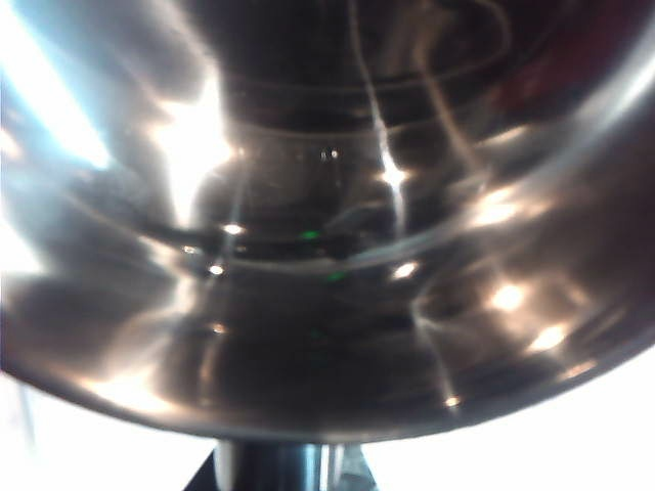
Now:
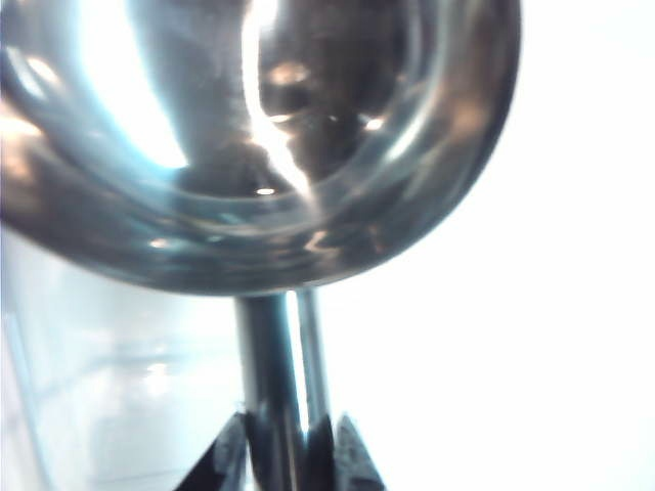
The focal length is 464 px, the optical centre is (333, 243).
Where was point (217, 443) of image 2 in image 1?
on the gripper
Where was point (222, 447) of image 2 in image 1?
on the gripper
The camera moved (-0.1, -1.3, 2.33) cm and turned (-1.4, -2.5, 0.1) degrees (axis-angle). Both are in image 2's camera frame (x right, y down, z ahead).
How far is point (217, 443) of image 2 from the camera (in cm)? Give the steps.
In image 1: it moves with the camera, so can't triangulate
Estimated depth: about 8.6 cm
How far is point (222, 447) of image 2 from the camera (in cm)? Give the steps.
In image 1: it moves with the camera, so can't triangulate
Estimated depth: about 8.5 cm
